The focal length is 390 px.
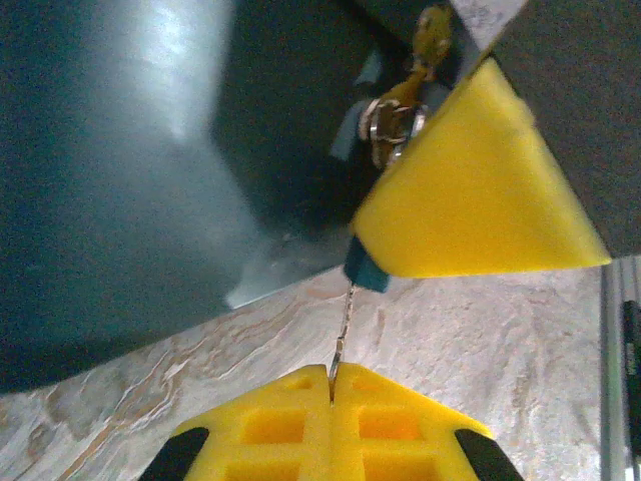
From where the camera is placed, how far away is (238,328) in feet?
0.588

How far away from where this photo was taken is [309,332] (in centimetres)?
19.9

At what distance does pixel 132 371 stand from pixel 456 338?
0.198 m

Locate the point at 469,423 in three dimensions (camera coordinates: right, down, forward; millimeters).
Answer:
(25, 31, 65)

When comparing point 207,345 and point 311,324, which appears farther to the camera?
point 311,324

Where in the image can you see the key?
(363,271)

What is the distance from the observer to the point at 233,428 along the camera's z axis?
0.065 metres

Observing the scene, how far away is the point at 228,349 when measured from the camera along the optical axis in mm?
172

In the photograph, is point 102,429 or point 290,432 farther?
point 102,429

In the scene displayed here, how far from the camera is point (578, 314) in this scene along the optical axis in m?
0.379

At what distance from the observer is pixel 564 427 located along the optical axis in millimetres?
279

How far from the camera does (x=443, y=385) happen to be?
0.232 metres

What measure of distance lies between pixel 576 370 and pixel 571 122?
359mm

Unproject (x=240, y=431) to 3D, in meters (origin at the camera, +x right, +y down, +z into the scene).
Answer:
(-0.013, 0.033, 0.067)

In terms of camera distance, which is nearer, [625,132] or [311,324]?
[625,132]

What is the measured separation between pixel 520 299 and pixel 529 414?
0.099m

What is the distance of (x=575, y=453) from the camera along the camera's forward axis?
0.271m
